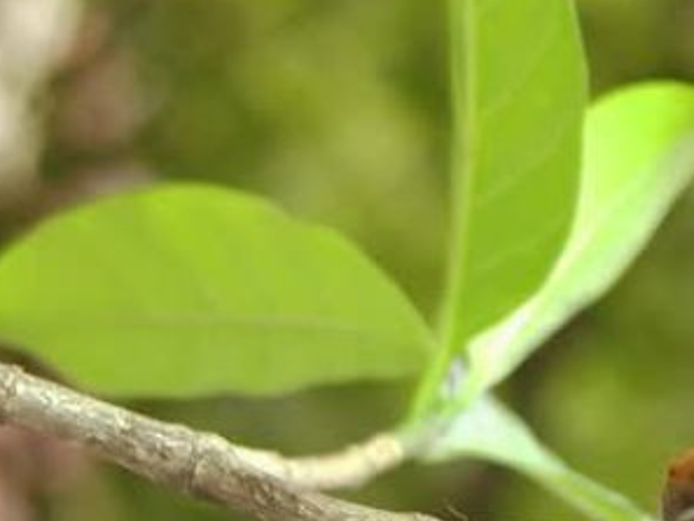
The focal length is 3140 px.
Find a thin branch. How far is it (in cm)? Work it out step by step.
Position in the image: (335, 463)
Opposite edges: (246, 459), (407, 456)
Apparent size = √((407 - 246)² + (459 - 456)²) = 161 px
Physical size ≈ 1.1 cm
Depth = focal length × physical size / apparent size = 3140 × 1.1 / 161 = 21.5 cm
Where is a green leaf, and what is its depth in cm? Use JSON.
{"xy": [195, 297], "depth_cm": 23.0}
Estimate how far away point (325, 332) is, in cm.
22.6
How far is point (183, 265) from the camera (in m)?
0.228
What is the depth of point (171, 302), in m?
0.230
